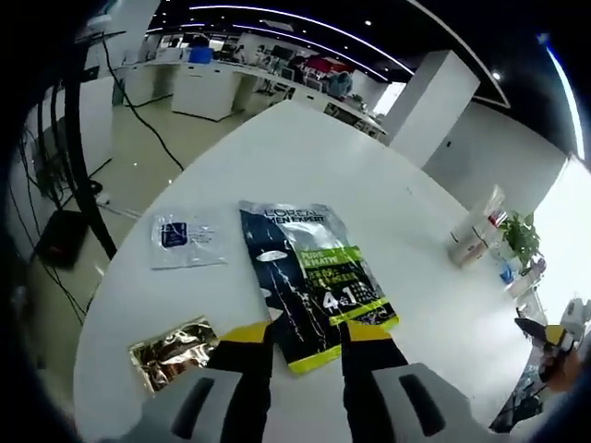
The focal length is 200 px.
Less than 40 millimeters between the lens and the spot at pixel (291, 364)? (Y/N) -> N
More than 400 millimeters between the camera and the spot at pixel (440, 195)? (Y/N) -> Y
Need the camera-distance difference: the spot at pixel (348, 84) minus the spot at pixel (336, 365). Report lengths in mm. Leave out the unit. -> 2858
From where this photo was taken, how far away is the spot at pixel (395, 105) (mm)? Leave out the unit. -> 2234
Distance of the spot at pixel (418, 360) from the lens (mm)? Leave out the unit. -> 140
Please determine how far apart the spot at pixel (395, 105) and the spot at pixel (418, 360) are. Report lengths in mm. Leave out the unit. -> 3199
